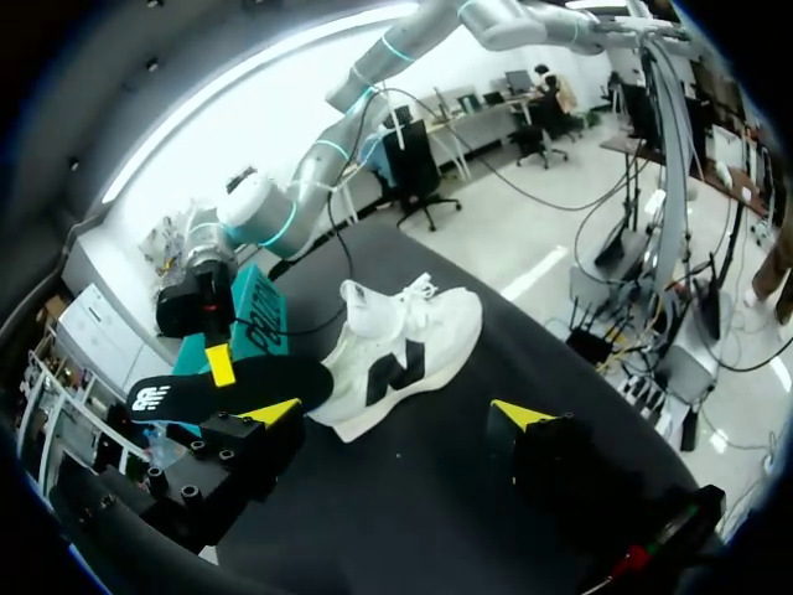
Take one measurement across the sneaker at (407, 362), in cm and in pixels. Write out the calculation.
Physical size ≈ 16.3 cm
Edges: (338, 345), (455, 375)
Size in the image = sqrt((455 - 338)^2 + (375 - 345)^2) = 121 px
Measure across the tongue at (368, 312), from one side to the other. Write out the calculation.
Physical size ≈ 5.5 cm
Edges: (359, 335), (377, 293)
Size in the image = sqrt((377 - 359)^2 + (335 - 293)^2) = 46 px
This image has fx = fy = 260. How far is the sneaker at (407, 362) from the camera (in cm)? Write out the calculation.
Depth = focal length * physical size / size in the image = 260 * 16.3 / 121 = 35.0 cm
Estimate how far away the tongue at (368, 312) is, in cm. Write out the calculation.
Depth = focal length * physical size / size in the image = 260 * 5.5 / 46 = 31.1 cm
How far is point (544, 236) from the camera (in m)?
1.60
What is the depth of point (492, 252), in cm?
171.8
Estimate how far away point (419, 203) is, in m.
2.44
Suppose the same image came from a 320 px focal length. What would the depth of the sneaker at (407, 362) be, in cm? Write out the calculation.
Depth = focal length * physical size / size in the image = 320 * 16.3 / 121 = 43.1 cm
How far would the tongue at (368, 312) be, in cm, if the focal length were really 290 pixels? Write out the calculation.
Depth = focal length * physical size / size in the image = 290 * 5.5 / 46 = 34.7 cm
